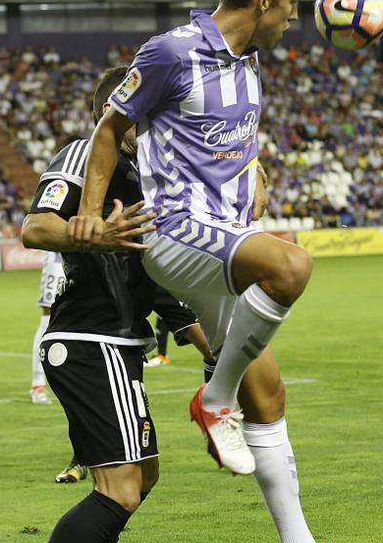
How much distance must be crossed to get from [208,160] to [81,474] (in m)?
8.17

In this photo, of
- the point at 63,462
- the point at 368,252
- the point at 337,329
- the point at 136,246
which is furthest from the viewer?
the point at 368,252

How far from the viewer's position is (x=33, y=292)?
54599 millimetres

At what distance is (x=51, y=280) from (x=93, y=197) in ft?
46.9

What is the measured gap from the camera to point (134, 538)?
13.6 meters

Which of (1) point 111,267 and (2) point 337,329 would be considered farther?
(2) point 337,329

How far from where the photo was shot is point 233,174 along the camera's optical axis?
9486 mm

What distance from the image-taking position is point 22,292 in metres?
54.8

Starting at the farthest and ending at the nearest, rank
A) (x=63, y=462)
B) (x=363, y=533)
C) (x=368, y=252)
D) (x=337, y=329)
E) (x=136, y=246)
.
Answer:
(x=368, y=252), (x=337, y=329), (x=63, y=462), (x=363, y=533), (x=136, y=246)

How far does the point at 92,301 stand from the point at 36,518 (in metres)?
5.27

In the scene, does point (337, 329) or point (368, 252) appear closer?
point (337, 329)

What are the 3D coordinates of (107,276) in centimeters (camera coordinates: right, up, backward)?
(-31, -2, -975)

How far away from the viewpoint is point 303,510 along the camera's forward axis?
1462 cm

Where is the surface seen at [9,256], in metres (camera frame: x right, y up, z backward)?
(-4.88, 0.39, -70.12)

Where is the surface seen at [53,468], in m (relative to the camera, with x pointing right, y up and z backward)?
(-0.96, -1.37, -18.21)

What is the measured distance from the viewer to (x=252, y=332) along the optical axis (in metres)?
9.16

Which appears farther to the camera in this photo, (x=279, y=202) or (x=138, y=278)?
(x=279, y=202)

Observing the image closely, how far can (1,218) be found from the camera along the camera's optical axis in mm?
72320

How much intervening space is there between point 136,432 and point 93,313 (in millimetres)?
503

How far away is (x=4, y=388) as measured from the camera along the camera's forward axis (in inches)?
1086

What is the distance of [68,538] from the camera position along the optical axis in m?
9.42

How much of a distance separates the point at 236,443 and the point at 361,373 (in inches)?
721

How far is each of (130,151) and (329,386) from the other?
1557 centimetres
